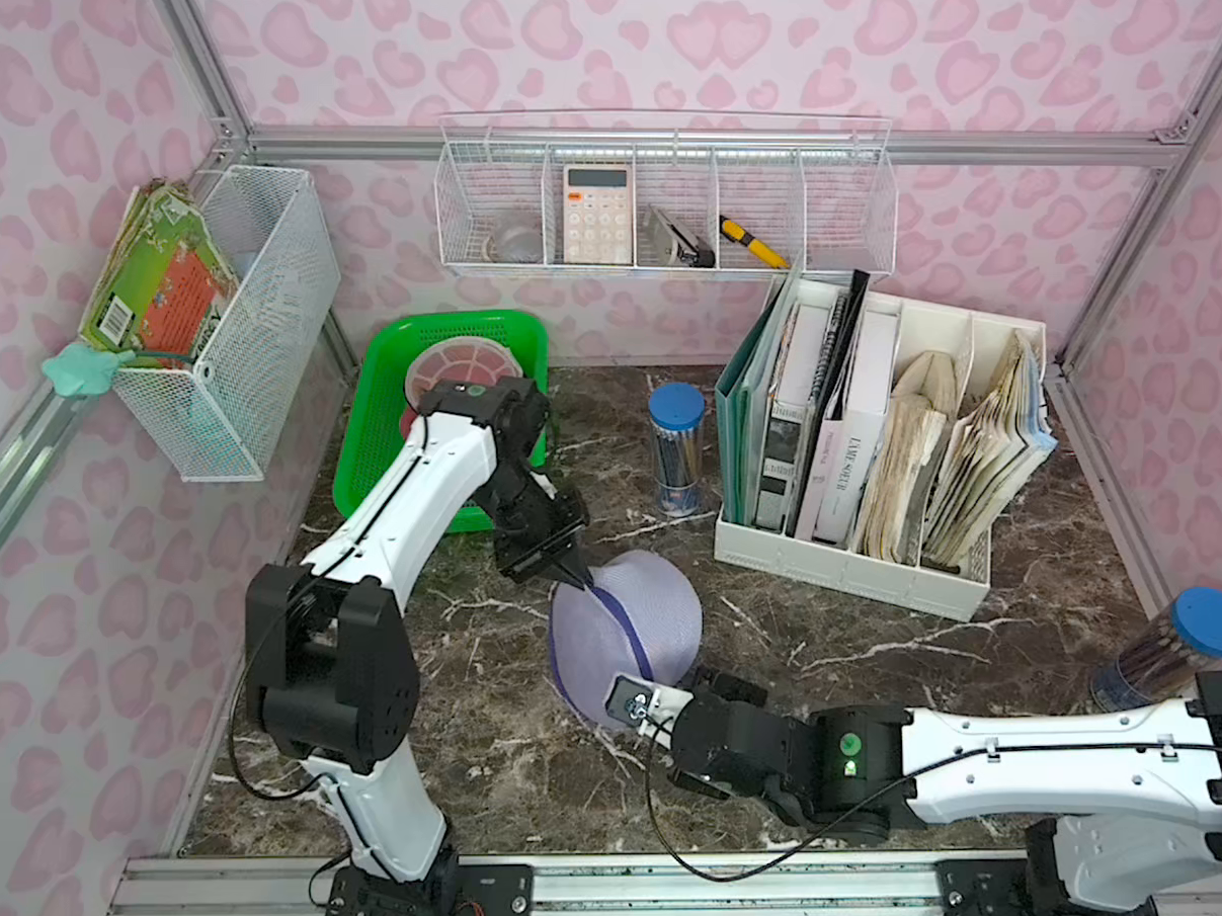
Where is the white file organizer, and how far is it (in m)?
(886, 438), 0.871 m
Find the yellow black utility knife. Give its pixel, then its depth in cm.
(730, 228), 101.1 cm
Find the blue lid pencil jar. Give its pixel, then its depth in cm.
(677, 409), 90.4 cm
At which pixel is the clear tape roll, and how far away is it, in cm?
(518, 244), 95.3 cm
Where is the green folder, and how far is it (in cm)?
(741, 384), 76.6 cm
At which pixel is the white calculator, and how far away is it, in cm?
(597, 198), 96.1 cm
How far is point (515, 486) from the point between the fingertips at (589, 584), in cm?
16.5
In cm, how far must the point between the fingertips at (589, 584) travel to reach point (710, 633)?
20.1
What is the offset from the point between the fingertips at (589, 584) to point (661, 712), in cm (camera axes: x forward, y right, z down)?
-19.7, 7.9, 6.2
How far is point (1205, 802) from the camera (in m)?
0.417
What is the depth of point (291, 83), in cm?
92.2
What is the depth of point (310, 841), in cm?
79.2
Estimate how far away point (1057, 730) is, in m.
0.476
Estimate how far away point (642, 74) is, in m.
0.925
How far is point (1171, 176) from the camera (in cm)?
98.9
